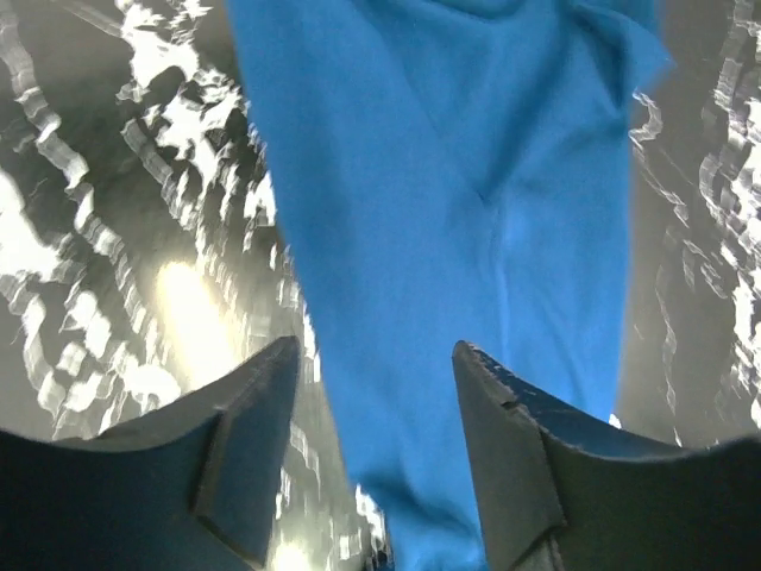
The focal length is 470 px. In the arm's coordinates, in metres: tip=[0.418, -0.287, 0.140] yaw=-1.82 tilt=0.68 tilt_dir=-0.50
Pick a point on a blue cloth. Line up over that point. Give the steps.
Blue cloth: pixel (445, 136)
Spot straight below the gripper: (337, 282)
Error right in the image: about 0.059 m
Error up in the image: about 0.080 m
Image right, in the arm's axes = (cos(yaw), sin(yaw)) = (cos(-1.82), sin(-1.82)) = (-0.247, -0.969)
Image up, in the arm's axes = (-sin(yaw), cos(yaw)) = (0.969, -0.247)
Move = error right * image right + error up * image up = 0.059 * (-0.247, -0.969) + 0.080 * (0.969, -0.247) = (0.063, -0.077) m
New position = tip + move = (0.418, -0.287) + (0.063, -0.077) = (0.481, -0.364) m
Distance to move = sqrt(0.063^2 + (-0.077)^2) = 0.099 m
Lined up before moving (within 0.02 m)? 0.099 >= 0.02, so no
